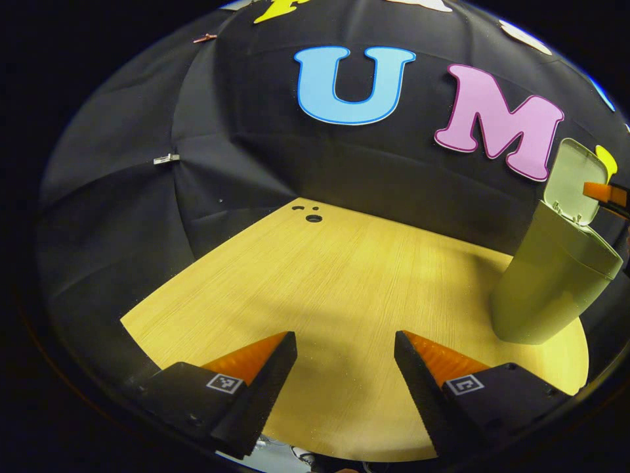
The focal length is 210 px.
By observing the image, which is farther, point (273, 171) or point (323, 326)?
point (273, 171)

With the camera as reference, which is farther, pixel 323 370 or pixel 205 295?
pixel 205 295

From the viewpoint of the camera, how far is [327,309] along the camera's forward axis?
361 mm

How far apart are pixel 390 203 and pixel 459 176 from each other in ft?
0.781

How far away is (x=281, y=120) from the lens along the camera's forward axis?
574mm

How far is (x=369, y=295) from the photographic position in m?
0.396

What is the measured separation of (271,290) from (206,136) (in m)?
0.682

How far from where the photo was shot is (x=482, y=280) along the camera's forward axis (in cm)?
42.3

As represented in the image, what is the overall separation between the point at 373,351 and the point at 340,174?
55.5 cm

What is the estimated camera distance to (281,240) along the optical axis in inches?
22.18

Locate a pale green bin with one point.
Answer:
[546,290]

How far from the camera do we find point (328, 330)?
0.319m

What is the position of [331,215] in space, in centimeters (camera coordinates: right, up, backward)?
(5.7, 8.2, -72.2)

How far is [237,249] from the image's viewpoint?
1.692 feet

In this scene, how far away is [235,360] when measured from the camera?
10.3 cm

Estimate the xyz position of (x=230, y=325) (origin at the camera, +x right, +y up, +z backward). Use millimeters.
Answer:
(-151, -169, -312)

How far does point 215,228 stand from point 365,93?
76.5cm

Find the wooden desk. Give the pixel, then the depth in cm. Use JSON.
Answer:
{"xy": [342, 282], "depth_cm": 43.1}

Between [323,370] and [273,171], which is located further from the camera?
[273,171]
